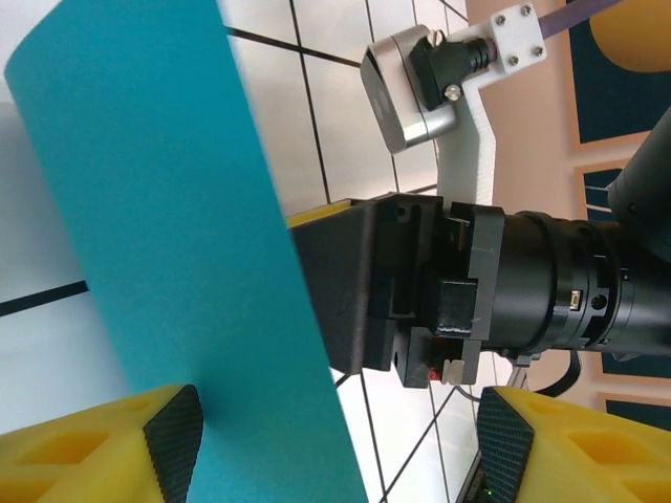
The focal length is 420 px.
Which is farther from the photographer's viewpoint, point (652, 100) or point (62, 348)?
point (652, 100)

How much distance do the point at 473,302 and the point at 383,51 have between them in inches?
3.70

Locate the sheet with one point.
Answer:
[179, 209]

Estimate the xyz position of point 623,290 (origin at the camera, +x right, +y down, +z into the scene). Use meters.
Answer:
(0.107, 0.014, 0.151)

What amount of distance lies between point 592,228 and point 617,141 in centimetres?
51.5

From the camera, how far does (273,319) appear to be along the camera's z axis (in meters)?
0.078

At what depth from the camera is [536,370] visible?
2.264 ft

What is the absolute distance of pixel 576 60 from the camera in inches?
22.31

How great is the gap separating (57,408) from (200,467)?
62 millimetres

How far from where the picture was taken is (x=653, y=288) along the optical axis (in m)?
0.152

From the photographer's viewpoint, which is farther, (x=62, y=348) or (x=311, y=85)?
(x=311, y=85)

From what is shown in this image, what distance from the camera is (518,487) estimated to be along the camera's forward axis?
0.245 feet

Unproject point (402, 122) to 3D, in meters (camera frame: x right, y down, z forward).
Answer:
(0.025, -0.048, 0.151)

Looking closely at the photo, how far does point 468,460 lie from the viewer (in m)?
0.436

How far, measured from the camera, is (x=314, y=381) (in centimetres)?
7.7

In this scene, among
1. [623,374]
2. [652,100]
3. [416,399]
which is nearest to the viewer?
[416,399]

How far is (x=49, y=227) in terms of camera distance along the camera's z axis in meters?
0.131

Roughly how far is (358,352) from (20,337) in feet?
0.345
